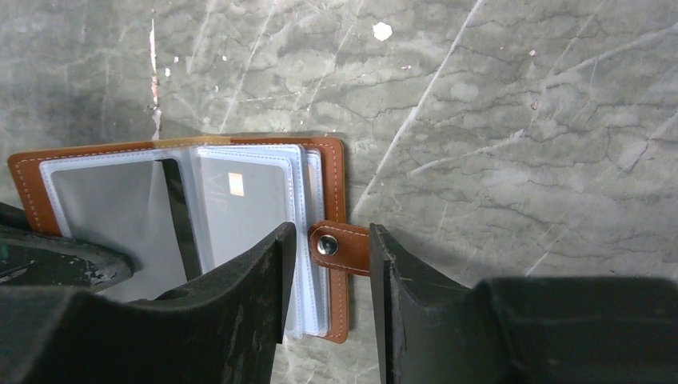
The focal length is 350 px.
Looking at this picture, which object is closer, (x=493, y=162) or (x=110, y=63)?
(x=493, y=162)

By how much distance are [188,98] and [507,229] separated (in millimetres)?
162

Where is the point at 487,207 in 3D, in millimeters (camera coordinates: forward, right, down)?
(141, 58, 7)

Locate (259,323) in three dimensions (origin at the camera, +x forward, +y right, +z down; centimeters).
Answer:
(8.8, -2.2, 3.4)

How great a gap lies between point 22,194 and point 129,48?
86mm

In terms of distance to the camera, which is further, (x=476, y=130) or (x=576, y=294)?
(x=476, y=130)

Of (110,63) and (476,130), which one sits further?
(110,63)

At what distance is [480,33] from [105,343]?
137mm

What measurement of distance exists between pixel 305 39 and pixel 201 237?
112mm

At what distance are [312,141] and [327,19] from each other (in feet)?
0.166

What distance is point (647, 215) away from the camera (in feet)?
0.405

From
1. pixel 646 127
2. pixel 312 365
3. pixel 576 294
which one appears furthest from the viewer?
pixel 312 365

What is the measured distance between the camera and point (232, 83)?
0.541 feet

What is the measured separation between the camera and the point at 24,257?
0.153 m

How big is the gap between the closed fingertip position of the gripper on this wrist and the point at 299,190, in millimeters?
24

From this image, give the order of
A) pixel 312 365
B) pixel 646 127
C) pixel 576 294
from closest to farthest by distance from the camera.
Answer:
pixel 576 294, pixel 646 127, pixel 312 365

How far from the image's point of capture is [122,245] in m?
0.176

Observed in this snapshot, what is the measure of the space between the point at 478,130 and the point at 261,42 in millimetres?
101

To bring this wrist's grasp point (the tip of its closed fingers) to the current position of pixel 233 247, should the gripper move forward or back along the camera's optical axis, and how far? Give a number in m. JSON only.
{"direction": "forward", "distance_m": 0.029}

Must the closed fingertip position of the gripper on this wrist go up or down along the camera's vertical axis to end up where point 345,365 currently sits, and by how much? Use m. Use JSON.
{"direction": "down", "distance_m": 0.077}

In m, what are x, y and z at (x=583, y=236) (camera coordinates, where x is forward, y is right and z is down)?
(0.132, 0.092, 0.018)

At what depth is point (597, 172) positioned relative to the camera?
12.5cm

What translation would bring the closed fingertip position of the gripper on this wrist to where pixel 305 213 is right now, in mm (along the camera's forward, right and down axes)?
(8, -12, -8)

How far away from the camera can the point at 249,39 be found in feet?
0.511

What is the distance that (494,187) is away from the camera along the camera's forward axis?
138mm

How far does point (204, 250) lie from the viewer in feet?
0.608

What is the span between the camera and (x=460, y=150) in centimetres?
13.9
